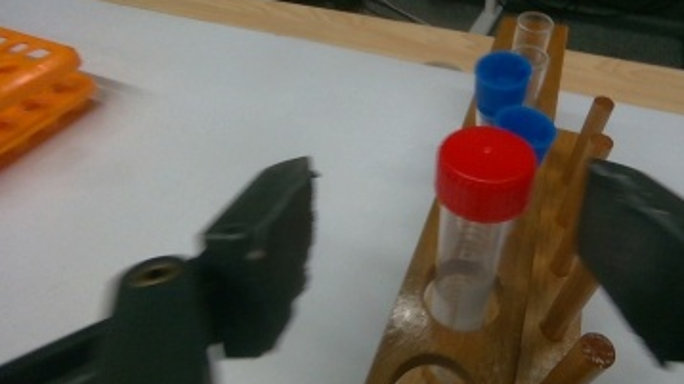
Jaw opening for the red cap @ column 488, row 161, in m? 0.019 metres or so.
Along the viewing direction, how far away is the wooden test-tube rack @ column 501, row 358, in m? Maybe 0.106 metres.
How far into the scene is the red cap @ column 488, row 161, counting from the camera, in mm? Somewhere near 87 millimetres.
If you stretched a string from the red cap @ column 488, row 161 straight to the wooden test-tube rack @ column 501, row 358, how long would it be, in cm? Roughly 5.4 centimetres in a straight line.
